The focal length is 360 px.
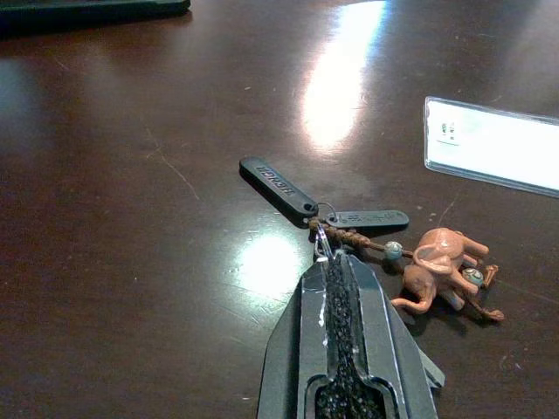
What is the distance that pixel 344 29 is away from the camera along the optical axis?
282 millimetres

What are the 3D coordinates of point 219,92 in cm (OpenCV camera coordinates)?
(-3.7, -6.7, 20.6)

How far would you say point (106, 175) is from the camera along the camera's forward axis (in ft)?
0.507

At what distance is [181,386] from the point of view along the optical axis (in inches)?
4.02

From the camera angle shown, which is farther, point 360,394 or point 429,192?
point 429,192

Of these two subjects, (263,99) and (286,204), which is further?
(263,99)

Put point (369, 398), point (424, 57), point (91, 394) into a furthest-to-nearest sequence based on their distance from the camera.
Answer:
point (424, 57), point (91, 394), point (369, 398)

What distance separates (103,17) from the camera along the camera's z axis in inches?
10.46

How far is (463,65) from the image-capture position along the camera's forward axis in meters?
0.248

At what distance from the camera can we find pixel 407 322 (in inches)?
4.82

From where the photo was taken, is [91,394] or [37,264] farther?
[37,264]

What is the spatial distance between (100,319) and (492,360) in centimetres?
12.6

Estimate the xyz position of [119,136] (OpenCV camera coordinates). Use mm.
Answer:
(-80, -35, 174)

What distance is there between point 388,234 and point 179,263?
0.083 metres

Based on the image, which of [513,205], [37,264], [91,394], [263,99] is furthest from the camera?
[263,99]

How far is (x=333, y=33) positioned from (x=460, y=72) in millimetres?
98

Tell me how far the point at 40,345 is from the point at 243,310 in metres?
0.062

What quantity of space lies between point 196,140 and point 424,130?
0.121m

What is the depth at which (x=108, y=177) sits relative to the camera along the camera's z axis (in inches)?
6.07

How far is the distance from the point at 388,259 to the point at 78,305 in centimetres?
11.1

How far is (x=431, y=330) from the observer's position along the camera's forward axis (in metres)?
0.121

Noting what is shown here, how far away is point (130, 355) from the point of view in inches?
4.22

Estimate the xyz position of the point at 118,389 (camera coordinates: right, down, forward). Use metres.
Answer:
(-0.047, 0.052, 0.101)
